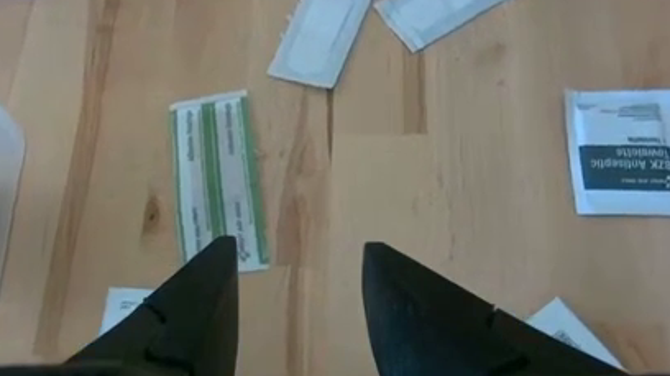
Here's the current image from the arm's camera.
For this frame, decide whether the end effector is aligned with the green strip at pixel <214, 179> to within 19 millimetres. Answer yes or no.
=> No
Could you estimate how far the green strip at pixel <214, 179> is from the camera?
=> 254 millimetres
